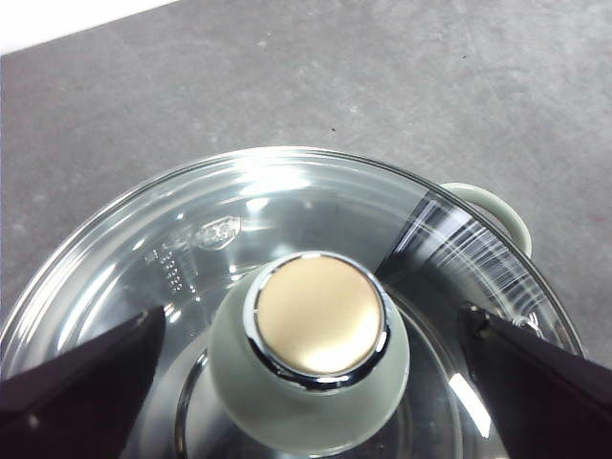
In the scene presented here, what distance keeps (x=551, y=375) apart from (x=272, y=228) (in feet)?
0.589

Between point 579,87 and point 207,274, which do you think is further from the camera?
point 579,87

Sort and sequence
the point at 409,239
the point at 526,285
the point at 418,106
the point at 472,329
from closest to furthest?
1. the point at 472,329
2. the point at 526,285
3. the point at 409,239
4. the point at 418,106

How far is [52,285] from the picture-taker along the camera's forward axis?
19.4cm

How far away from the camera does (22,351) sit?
178mm

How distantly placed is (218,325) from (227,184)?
0.319 feet

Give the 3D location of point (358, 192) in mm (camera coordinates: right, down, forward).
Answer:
(26, -21, 247)

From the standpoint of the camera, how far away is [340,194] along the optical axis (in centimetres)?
24.8

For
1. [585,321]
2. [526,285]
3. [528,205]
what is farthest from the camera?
[528,205]

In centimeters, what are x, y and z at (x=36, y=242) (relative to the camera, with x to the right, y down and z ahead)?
(-22.5, 1.0, 35.7)

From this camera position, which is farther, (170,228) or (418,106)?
(418,106)

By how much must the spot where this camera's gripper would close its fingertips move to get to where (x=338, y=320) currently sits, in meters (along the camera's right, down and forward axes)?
(0.008, 0.002, 0.004)

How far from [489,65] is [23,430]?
0.596 meters

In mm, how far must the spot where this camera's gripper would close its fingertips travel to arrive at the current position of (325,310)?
7

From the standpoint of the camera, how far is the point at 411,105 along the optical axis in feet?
1.610

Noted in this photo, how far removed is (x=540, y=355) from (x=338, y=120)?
39.8 centimetres

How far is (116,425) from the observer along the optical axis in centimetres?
10.4

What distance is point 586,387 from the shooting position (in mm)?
82

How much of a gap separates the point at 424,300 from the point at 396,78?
1.119ft

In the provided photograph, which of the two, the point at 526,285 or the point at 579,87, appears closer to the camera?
the point at 526,285

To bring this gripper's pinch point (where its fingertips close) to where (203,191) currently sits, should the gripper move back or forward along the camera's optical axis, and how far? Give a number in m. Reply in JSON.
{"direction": "forward", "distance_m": 0.097}

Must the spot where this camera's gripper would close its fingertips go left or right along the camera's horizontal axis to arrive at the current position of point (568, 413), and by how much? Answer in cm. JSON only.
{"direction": "right", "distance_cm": 5.1}

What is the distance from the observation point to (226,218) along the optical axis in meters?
0.239

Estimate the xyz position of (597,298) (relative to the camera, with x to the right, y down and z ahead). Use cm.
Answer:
(24.2, 5.9, 37.1)

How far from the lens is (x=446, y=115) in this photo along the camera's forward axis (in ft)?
1.596

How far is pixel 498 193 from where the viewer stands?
1.406 ft

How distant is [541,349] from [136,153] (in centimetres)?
39.5
